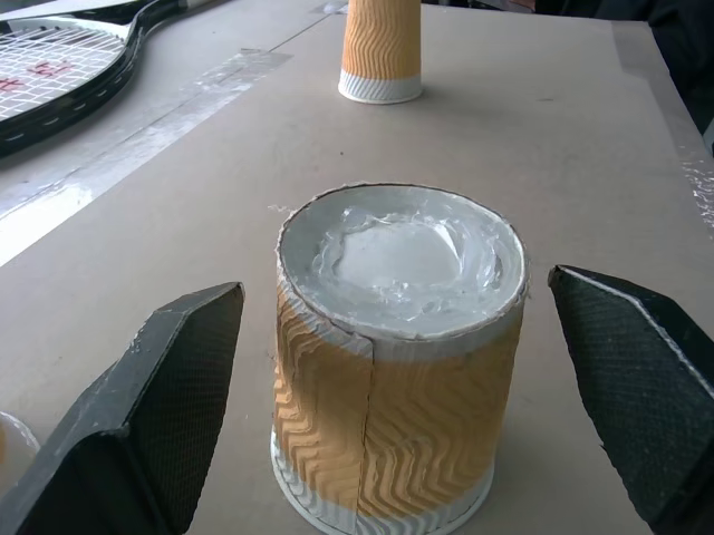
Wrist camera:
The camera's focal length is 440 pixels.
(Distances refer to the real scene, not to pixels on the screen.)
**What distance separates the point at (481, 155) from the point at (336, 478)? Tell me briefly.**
Just about 23.7 cm.

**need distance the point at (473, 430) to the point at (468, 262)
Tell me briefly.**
They're about 3.8 cm apart.

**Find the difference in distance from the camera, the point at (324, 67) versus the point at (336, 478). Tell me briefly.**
It's 29.8 cm deeper.

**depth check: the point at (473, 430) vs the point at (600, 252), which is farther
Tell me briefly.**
I think the point at (600, 252).

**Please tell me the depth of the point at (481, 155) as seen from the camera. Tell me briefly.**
Around 28.7 cm.

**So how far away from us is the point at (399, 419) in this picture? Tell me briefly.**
That's 8.9 cm.

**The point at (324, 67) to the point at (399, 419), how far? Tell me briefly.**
It comes to 38.5 cm.

